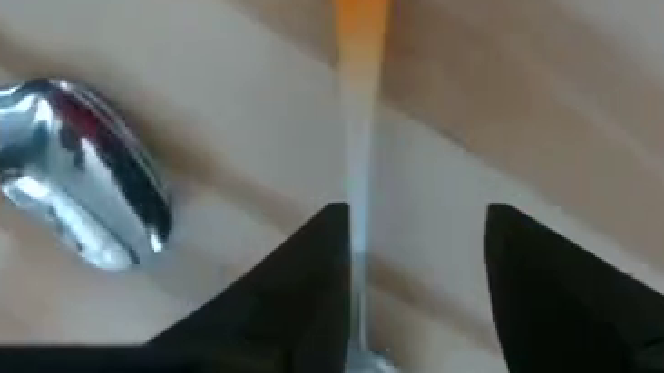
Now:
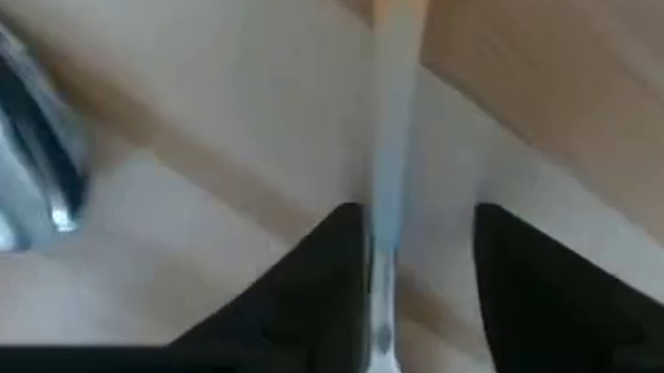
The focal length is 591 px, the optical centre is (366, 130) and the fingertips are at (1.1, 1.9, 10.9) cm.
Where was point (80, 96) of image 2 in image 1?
[168, 155]
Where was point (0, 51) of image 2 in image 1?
[109, 125]
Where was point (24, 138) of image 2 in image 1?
[130, 188]
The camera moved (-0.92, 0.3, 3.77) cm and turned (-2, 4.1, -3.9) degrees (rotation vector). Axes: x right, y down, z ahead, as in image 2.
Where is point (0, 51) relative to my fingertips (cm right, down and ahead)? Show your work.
Same point in image 1: (109, 125)
Lens distortion: small
Without the rotation = (109, 125) rotated by (2, -4.1, 3.9) degrees = (58, 84)
Shift in x = 58 - 0 = 58 px
Pixels from centre = 58 - 366 = -308 px
Depth = (focal length * move right - pixels from centre * move ahead) / shift = (591 * (-0.92) - (-308) * 3.77) / 58 = (-543.72 - (-1161.16)) / 58 = 617.44 / 58 = 10.6 cm
Right of the camera = (x - centre x) * depth / focal length = (0 - 366) * 10.6 / 591 = -6.6 cm
Down from the camera = (y - centre y) * depth / focal length = (51 - 130) * 10.6 / 591 = -1.4 cm
From the fingertips = (right, down, depth) - fingertips = (-6.6, -1.4, 10.6) - (1.1, 1.9, 10.9) = (-7.7, -3.3, -0.3) cm
Would closing now pinch that exact spot? no
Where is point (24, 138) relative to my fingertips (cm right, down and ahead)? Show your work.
Same point in image 1: (130, 188)
Lens distortion: small
Without the rotation = (130, 188) rotated by (2, -4.1, 3.9) degrees = (77, 151)
Shift in x = 77 - 24 = 53 px
Pixels from centre = 77 - 366 = -289 px
Depth = (focal length * move right - pixels from centre * move ahead) / shift = (591 * (-0.92) - (-289) * 3.77) / 53 = (-543.72 - (-1089.53)) / 53 = 545.81 / 53 = 10.3 cm
Right of the camera = (x - centre x) * depth / focal length = (24 - 366) * 10.3 / 591 = -6.0 cm
Down from the camera = (y - centre y) * depth / focal length = (138 - 130) * 10.3 / 591 = 0.1 cm
From the fingertips = (right, down, depth) - fingertips = (-6.0, 0.1, 10.3) - (1.1, 1.9, 10.9) = (-7.1, -1.8, -0.6) cm
Would closing now pinch that exact spot? no
